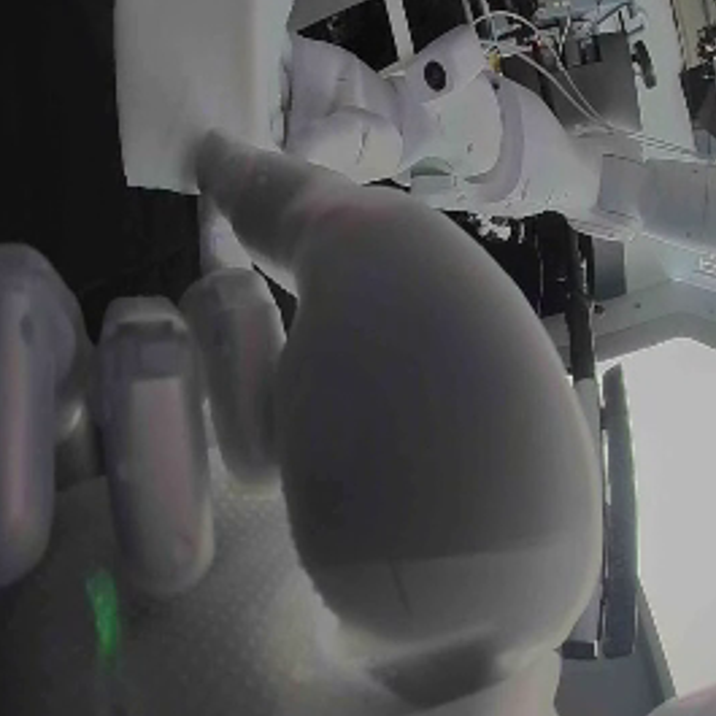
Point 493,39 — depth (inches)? 43.8 in
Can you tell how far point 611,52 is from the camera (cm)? 103.6 cm
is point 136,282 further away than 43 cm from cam yes
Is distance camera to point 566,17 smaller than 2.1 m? yes
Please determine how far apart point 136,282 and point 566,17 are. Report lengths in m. 1.552 m
